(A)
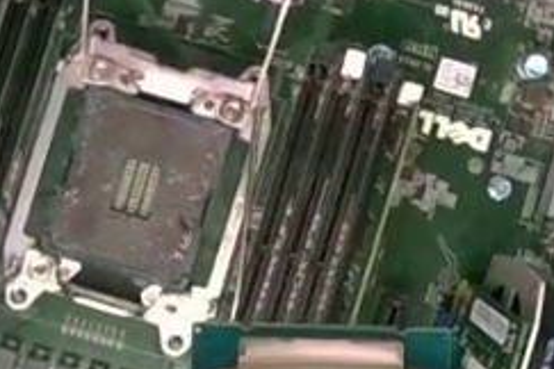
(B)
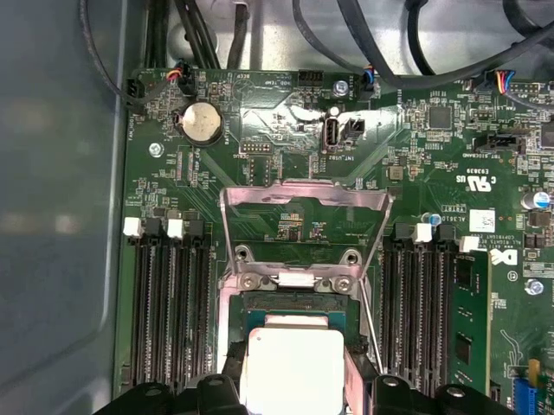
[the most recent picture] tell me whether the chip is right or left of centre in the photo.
Right
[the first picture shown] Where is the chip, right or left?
Left
